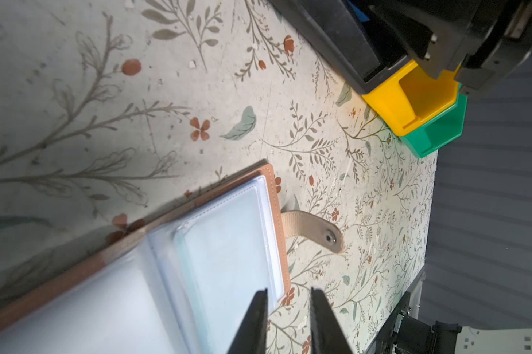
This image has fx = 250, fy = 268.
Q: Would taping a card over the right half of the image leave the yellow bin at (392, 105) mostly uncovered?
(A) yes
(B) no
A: (B)
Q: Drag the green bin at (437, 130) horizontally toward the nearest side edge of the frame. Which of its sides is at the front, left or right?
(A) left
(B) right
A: (B)
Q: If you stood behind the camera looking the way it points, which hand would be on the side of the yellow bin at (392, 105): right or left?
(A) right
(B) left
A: (A)
